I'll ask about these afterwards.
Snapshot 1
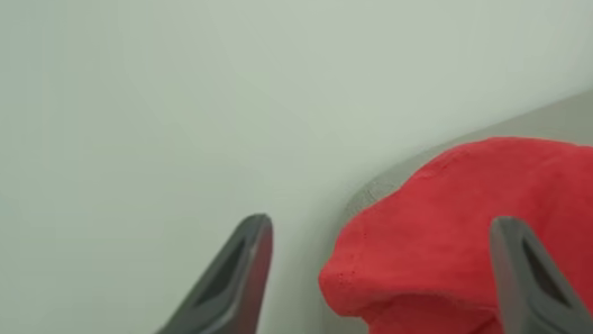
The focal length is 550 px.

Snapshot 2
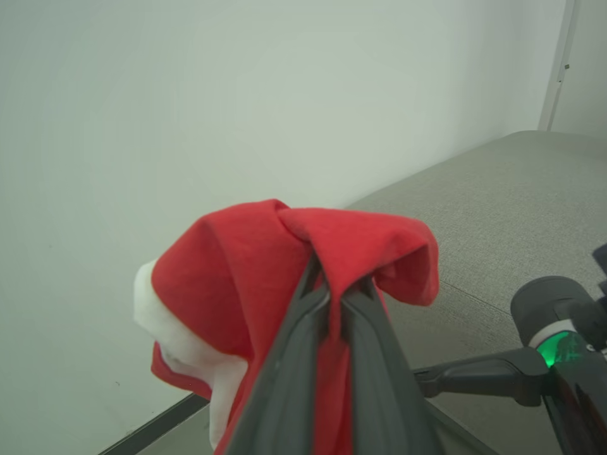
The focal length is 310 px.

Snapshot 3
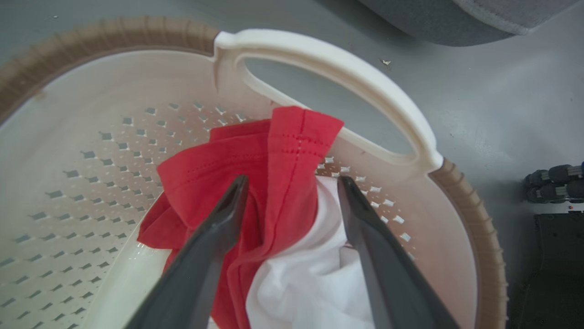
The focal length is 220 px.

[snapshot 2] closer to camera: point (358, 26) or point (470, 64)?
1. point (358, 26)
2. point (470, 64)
1
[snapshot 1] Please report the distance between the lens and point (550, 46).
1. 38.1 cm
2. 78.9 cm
2
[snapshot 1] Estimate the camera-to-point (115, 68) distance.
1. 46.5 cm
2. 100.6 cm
1
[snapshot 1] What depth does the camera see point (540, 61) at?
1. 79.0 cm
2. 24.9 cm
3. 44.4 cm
1
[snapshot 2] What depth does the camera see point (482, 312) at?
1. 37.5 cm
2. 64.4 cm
1
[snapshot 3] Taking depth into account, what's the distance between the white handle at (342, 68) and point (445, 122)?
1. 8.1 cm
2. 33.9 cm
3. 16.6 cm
2
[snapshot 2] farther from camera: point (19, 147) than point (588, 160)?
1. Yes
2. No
2
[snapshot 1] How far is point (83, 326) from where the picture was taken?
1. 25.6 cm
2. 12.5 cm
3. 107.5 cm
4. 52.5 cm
4
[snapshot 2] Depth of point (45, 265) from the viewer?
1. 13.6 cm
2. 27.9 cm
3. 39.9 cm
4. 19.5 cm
3
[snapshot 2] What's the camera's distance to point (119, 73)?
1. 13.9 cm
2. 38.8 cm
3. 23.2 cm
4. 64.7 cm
2
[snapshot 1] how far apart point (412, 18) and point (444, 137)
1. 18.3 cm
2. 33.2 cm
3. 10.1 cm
1
